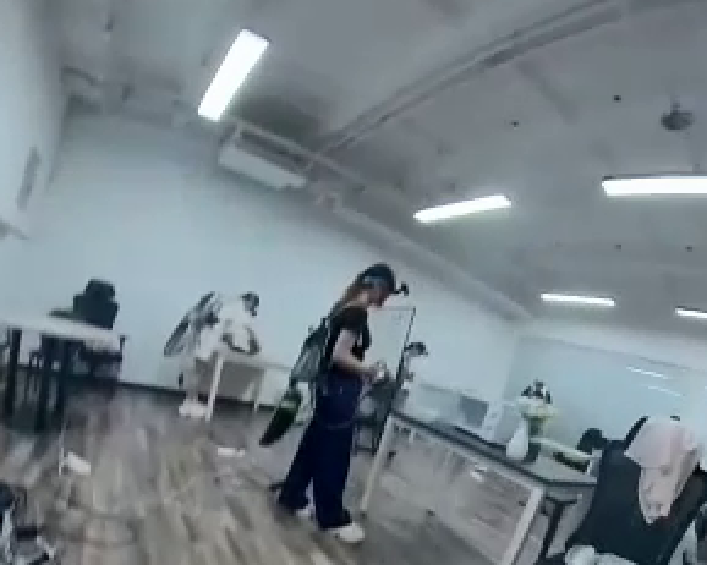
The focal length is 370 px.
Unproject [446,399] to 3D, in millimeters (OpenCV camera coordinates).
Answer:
(634, 744, 2385)

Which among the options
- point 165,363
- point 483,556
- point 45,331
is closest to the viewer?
point 45,331

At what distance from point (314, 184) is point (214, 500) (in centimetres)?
390.3

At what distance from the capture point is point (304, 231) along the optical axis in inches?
202.16

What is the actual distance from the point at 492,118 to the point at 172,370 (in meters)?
4.512

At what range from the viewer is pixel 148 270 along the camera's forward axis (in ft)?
13.278

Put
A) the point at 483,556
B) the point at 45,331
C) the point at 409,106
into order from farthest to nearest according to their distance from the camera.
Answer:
1. the point at 409,106
2. the point at 483,556
3. the point at 45,331

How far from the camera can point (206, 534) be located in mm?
1412

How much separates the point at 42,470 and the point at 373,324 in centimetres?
408.5

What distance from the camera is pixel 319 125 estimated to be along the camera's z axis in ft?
14.437

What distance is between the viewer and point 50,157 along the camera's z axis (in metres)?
3.404

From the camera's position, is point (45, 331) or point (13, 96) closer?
point (45, 331)

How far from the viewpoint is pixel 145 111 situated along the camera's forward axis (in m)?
3.948

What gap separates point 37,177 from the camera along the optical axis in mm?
3157

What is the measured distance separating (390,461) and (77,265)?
14.109ft

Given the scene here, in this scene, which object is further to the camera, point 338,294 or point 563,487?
point 338,294

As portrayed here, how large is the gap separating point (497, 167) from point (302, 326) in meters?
3.146

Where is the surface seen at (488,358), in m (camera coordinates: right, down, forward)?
(2.518, 1.300, 6.815)

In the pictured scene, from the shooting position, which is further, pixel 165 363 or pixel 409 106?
pixel 165 363

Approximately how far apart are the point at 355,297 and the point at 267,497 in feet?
4.631

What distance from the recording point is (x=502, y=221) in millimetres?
5736

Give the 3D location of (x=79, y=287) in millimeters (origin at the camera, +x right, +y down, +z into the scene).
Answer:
(-3080, -122, 3605)

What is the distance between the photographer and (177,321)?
4.182 meters
